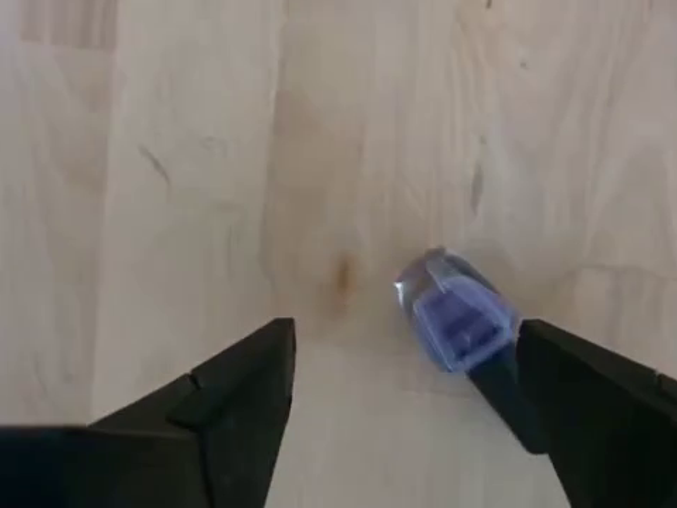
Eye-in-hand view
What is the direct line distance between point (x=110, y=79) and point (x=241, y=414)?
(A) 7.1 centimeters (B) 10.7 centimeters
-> (B) 10.7 centimeters
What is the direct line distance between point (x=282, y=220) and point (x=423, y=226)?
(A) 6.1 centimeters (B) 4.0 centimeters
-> (B) 4.0 centimeters
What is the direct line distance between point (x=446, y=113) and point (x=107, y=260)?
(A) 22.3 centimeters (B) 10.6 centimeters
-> (B) 10.6 centimeters
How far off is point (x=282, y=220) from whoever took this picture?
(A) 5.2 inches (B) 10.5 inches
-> (A) 5.2 inches
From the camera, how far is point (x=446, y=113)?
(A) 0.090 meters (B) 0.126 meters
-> (B) 0.126 meters
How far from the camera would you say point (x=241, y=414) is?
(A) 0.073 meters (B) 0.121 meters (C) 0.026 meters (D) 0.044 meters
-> (A) 0.073 meters
